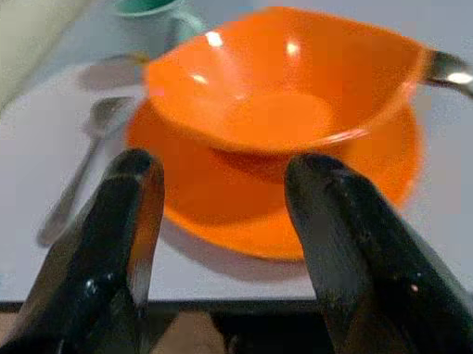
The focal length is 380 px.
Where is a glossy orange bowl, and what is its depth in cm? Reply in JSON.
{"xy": [287, 80], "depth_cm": 34.2}
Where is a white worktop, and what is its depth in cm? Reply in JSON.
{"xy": [8, 243], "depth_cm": 28.1}
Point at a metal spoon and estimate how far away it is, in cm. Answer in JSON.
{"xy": [78, 173], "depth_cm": 32.5}
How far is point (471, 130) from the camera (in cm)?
26.8
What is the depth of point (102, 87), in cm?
43.5
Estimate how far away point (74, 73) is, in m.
0.481
